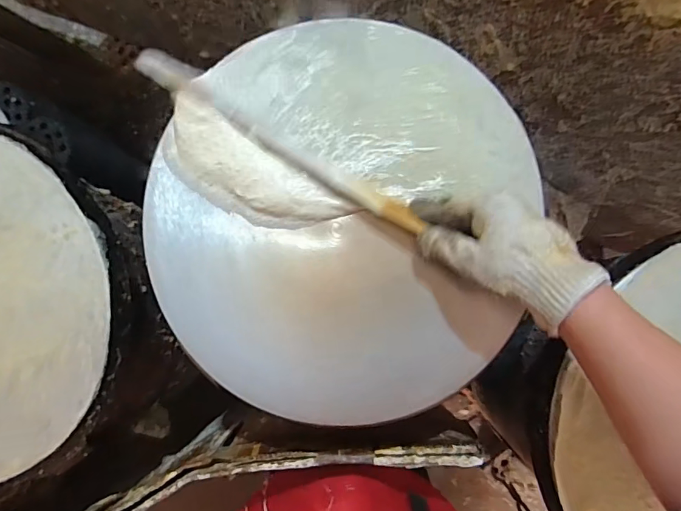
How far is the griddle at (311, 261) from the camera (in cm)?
45.9
